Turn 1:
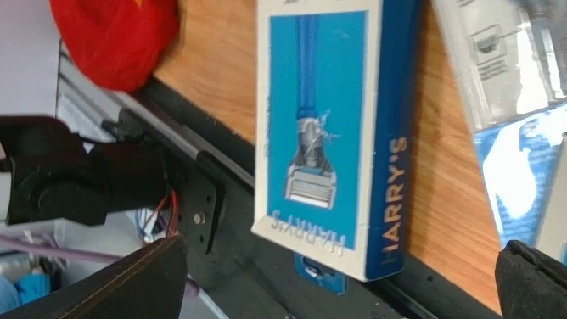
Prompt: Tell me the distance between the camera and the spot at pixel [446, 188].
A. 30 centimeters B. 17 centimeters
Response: A

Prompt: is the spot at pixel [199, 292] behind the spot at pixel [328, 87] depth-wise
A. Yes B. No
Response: A

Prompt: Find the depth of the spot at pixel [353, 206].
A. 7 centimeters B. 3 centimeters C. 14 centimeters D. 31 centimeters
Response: D

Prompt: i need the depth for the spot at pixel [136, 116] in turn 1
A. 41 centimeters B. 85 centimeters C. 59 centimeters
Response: C

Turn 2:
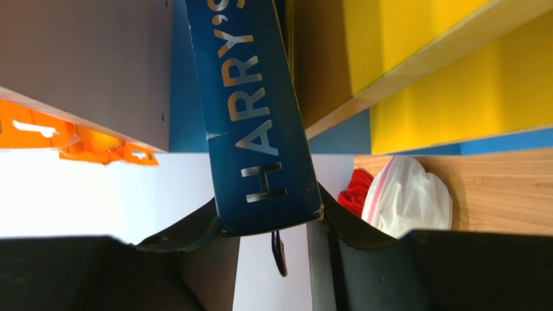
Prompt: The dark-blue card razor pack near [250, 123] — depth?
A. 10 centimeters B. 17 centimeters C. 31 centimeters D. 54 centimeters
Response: A

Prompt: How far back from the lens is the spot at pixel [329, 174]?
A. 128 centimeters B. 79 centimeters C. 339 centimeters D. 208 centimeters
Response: B

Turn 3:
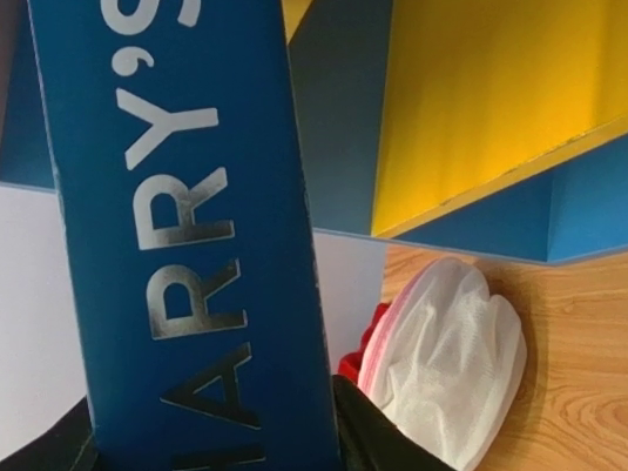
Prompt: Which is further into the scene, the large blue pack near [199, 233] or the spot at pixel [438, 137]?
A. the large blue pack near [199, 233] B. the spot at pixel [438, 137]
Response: B

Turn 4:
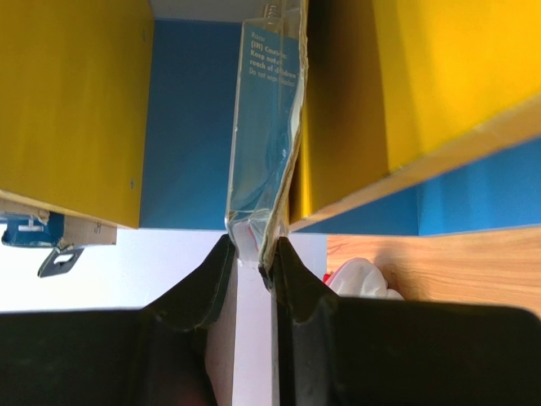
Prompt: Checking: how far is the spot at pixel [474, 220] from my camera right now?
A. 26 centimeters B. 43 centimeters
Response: A

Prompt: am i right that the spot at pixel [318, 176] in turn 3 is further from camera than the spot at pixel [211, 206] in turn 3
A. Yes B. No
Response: A

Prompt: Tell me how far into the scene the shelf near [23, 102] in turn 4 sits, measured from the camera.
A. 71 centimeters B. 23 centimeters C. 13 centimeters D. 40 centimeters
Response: C

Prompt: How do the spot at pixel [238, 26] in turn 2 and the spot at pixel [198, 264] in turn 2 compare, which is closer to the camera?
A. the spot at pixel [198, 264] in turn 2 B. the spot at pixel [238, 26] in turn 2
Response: A

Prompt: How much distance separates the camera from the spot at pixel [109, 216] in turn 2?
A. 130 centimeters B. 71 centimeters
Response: B

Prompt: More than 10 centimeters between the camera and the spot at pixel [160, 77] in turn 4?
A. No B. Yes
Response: B

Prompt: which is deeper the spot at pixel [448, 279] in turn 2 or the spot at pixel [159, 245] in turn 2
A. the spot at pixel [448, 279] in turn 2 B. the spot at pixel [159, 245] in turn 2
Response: B

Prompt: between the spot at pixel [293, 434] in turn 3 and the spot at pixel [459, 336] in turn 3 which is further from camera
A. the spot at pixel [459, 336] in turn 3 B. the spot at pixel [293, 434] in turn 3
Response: A

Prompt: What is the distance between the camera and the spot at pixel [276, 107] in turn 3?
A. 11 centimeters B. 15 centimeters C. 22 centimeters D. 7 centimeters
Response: A

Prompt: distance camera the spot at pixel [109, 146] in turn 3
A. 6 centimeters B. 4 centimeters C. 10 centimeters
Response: C

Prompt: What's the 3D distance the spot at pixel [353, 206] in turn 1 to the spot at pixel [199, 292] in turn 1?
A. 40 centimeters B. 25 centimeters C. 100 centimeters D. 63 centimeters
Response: B

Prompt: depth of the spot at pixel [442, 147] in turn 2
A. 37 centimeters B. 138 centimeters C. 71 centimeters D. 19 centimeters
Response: A

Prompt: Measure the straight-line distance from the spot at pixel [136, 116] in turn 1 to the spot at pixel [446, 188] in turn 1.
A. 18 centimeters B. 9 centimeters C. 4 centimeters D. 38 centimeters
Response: D

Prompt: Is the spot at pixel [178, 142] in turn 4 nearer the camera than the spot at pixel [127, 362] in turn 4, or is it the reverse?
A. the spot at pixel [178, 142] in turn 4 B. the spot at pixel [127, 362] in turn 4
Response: B

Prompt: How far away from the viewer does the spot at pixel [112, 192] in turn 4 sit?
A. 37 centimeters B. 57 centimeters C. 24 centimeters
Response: C

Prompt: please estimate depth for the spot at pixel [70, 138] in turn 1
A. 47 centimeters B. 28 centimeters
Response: A

